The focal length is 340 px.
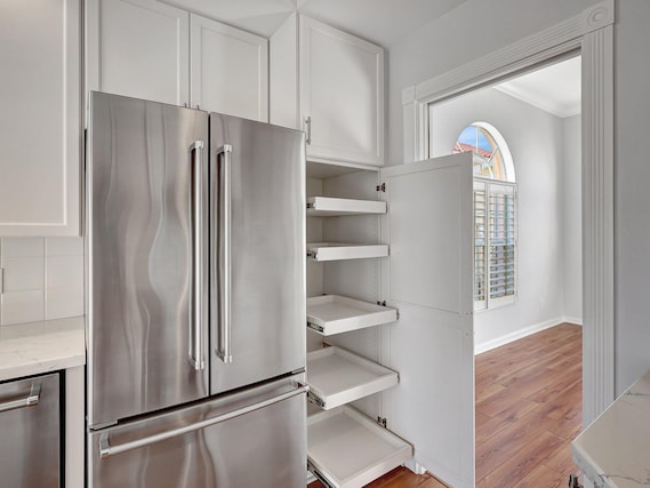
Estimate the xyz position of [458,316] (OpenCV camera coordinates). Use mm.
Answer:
(637, 344, 1631)

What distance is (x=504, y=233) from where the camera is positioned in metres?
3.85

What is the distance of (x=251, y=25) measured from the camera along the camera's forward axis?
1.80 meters

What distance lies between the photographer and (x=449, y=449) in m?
1.69

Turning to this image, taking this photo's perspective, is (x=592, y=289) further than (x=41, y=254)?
No

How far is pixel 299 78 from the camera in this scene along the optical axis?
172 cm

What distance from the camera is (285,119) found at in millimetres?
1792

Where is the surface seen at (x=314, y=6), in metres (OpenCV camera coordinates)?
(-0.05, -1.18, 1.69)

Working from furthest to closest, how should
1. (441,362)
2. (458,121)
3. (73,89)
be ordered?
1. (458,121)
2. (441,362)
3. (73,89)

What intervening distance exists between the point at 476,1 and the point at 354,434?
2421 mm

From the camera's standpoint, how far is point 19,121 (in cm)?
127

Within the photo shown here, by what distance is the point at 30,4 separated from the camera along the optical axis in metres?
1.30

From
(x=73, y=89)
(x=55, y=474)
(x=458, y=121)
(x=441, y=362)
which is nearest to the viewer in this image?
(x=55, y=474)

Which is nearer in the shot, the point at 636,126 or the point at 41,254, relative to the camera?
the point at 636,126

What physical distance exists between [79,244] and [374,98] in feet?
5.84

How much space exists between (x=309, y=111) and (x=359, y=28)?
0.60 meters

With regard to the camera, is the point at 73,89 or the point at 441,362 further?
the point at 441,362

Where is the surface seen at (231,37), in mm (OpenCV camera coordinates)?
(-491, -1081, 1772)

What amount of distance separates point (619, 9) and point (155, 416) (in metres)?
2.19

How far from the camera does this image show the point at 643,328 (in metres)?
1.18

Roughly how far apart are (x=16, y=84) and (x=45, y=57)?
15 centimetres

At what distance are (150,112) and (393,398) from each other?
1894 mm

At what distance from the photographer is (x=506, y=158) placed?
3.86 meters
